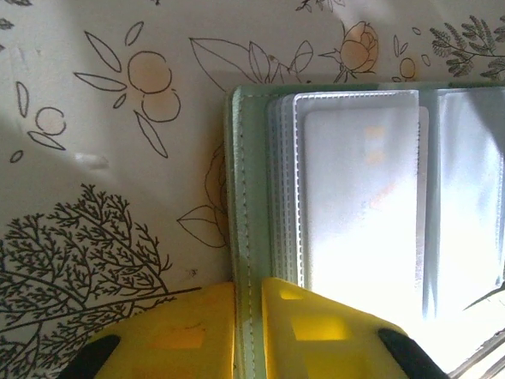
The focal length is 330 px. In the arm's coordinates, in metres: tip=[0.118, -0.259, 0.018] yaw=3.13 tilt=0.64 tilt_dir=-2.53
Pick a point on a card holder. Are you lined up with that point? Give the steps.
Card holder: at (252, 183)
Going straight down, the gripper lands at: (248, 296)
Error right in the image: about 0.001 m
Error up in the image: about 0.032 m
Image right, in the arm's axes = (cos(yaw), sin(yaw)) = (cos(3.13), sin(3.13)) = (-1.000, 0.012)
Image up, in the arm's axes = (-sin(yaw), cos(yaw)) = (-0.012, -1.000)
Move = error right * image right + error up * image up = 0.001 * (-1.000, 0.012) + 0.032 * (-0.012, -1.000) = (-0.001, -0.032) m
New position = tip + move = (0.118, -0.259) + (-0.001, -0.032) = (0.117, -0.291) m
Length of the move = sqrt((-0.001)^2 + (-0.032)^2) = 0.032 m
Lined up (within 0.02 m)? 0.032 >= 0.02, so no
